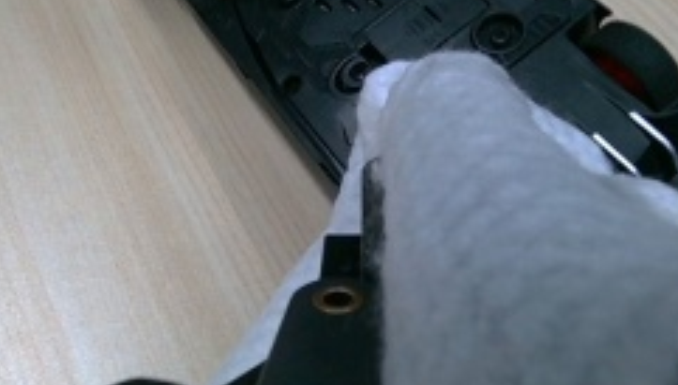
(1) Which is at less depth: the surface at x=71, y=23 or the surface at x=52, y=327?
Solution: The surface at x=52, y=327
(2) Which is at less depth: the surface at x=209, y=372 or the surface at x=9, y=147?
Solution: The surface at x=209, y=372
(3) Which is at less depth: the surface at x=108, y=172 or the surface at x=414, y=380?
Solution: The surface at x=414, y=380
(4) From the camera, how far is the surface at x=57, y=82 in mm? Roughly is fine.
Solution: 162 mm
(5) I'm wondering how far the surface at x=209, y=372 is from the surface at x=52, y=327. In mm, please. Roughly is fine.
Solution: 34 mm
